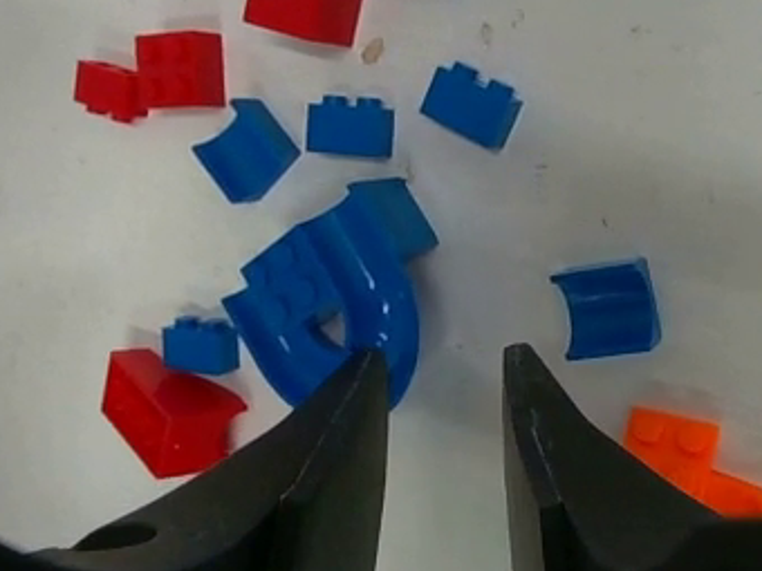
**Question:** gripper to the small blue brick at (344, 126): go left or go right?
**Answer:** Left!

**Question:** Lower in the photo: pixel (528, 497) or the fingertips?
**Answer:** Pixel (528, 497)

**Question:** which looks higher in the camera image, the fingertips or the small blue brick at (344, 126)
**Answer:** The small blue brick at (344, 126)

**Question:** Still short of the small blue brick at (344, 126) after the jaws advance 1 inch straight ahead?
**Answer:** yes

